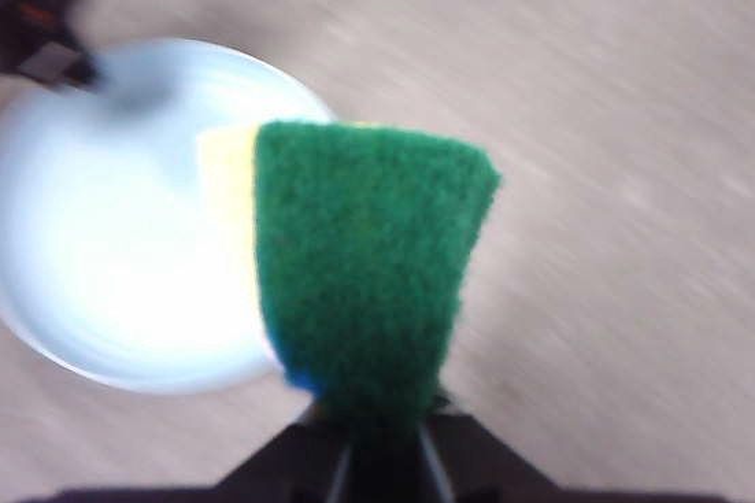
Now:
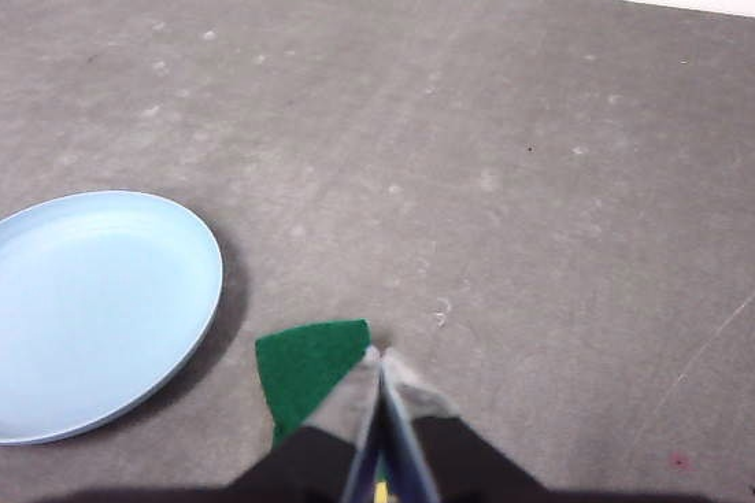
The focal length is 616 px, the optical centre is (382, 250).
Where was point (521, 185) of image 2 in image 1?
[667, 206]
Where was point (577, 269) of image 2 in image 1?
[704, 326]
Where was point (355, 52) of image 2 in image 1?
out of view
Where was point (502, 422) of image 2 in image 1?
[600, 477]
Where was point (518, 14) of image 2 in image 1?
out of view
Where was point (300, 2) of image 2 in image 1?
out of view
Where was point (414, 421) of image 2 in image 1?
on the gripper
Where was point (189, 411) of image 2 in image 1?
hidden
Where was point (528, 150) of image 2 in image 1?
[682, 163]
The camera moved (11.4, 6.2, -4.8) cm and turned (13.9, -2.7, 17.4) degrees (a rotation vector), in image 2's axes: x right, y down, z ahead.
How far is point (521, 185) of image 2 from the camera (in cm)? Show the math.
In image 1: (667, 206)
Lens distortion: small
Without the rotation = (667, 206) rotated by (-13.9, 2.7, -17.4) degrees = (697, 265)
Shift in x = 697 - 521 = 176 px
Pixels from centre = 697 - 382 = 315 px
Depth = (focal length * move right - pixels from centre * move ahead) / shift = (616 * 11.4 - 315 * (-4.8)) / 176 = (7022.4 - (-1512)) / 176 = 8534.4 / 176 = 48.5 cm
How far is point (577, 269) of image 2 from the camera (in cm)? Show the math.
In image 1: (704, 326)
Lens distortion: small
Without the rotation = (704, 326) rotated by (-13.9, 2.7, -17.4) degrees = (788, 372)
Shift in x = 788 - 577 = 211 px
Pixels from centre = 788 - 382 = 406 px
Depth = (focal length * move right - pixels from centre * move ahead) / shift = (616 * 11.4 - 406 * (-4.8)) / 211 = (7022.4 - (-1948.8)) / 211 = 8971.2 / 211 = 42.5 cm
